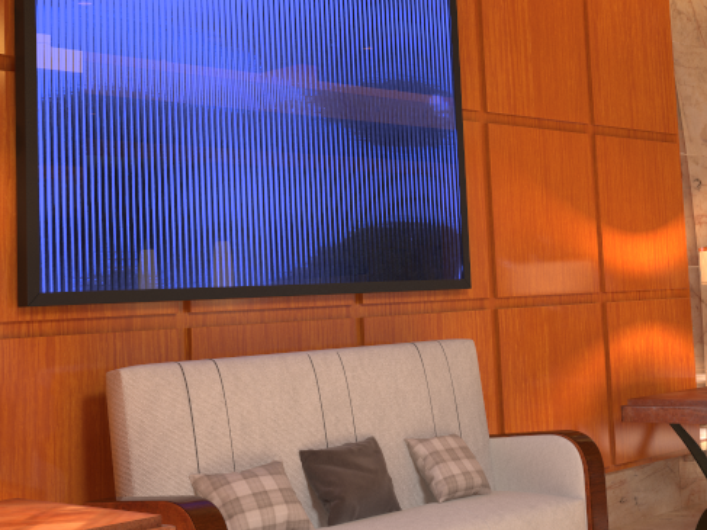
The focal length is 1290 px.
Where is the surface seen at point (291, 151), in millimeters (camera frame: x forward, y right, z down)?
(4645, -223, -408)

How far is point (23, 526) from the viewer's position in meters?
3.19

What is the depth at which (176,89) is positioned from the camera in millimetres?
4308

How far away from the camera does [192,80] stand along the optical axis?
4.35 meters

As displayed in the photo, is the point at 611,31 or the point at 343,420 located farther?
the point at 611,31

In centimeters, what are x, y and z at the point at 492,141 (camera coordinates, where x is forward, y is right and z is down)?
(552, 60, -53)

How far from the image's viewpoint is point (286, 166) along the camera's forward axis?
463 centimetres

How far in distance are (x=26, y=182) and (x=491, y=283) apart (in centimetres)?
225

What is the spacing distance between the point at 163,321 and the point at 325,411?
2.01ft

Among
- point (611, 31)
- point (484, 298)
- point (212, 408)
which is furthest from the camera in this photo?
point (611, 31)

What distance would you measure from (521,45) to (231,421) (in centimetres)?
245

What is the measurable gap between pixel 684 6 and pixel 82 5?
12.6ft

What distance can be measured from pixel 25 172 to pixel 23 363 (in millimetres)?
568

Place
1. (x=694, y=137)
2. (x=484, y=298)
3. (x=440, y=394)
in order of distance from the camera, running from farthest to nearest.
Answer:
(x=694, y=137) → (x=484, y=298) → (x=440, y=394)

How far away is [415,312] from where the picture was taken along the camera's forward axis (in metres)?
5.16

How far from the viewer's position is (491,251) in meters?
5.50

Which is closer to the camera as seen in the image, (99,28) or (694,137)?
(99,28)

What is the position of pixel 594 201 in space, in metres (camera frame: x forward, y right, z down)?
(6.06, 1.15, -0.30)

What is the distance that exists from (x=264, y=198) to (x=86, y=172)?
2.35 feet

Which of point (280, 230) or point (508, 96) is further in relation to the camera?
point (508, 96)

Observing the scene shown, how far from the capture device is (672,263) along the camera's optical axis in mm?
6463

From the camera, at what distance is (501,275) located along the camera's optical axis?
5510mm

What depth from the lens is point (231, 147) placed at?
4.46 meters
